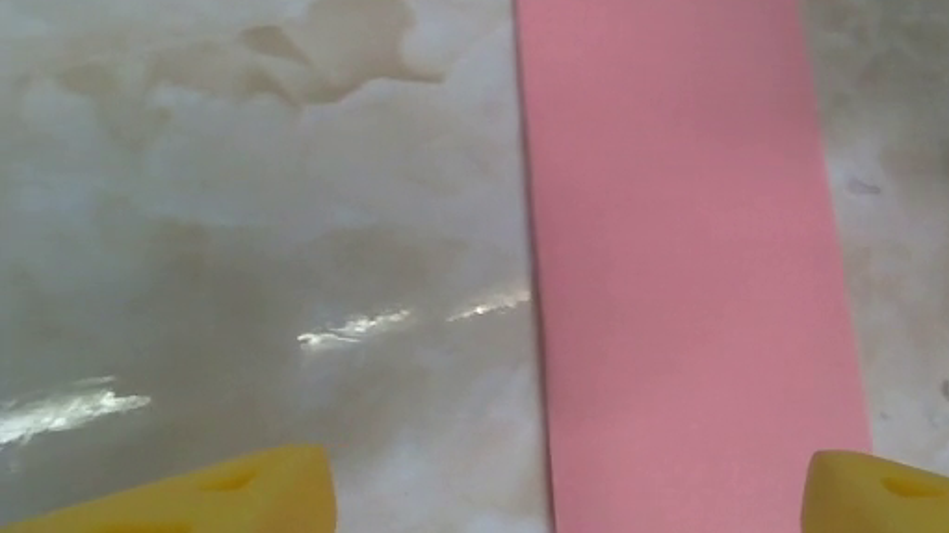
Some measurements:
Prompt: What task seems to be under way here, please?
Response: Possibly positioning to pick something up

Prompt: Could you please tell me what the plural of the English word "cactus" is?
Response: The plural of "cactus" is "cacti", though "cactuses" is also accepted.

Prompt: How far does the paper at 678,266 sit to either side of the jaws, in centimetres? Roughly is fine. Answer in a sentence.
Response: The TCP must translate sideways to align with the paper at 678,266, by 3 cm to the right.

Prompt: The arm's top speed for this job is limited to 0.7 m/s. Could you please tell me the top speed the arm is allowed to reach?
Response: The arm may move at up to 0.7 m/s.

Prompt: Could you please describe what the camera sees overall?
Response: A flat pink strip lies on a glossy, marbled surface in cream, grey and tan. Two yellow gripper fingers show at the bottom edge of the view, and bright reflections shine on the left side of the surface.

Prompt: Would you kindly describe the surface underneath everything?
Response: It is a shiny surface with a marbled pattern in pale grey, cream and tan.

